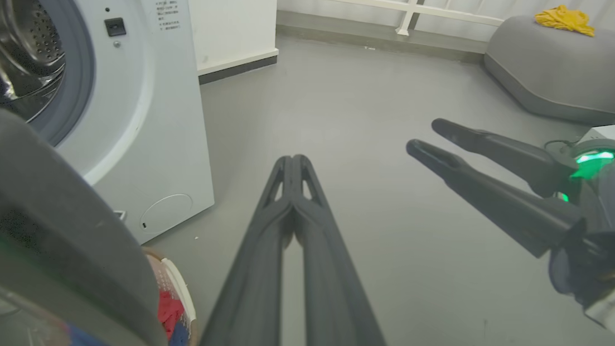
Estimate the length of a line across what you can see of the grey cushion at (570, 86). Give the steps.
True size ≈ 35.0 cm
Opposite edges: (565, 118), (580, 33)
Size in the image = √((580 − 565)² + (118 − 33)²) = 86 px
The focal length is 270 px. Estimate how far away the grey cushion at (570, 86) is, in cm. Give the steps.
Depth = focal length × true size / size in the image = 270 × 35.0 / 86 = 109.9 cm
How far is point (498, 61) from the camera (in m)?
1.35
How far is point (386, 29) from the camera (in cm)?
170.6
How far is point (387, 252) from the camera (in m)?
0.68
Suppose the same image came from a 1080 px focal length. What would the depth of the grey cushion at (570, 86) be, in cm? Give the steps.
Depth = focal length × true size / size in the image = 1080 × 35.0 / 86 = 439.5 cm
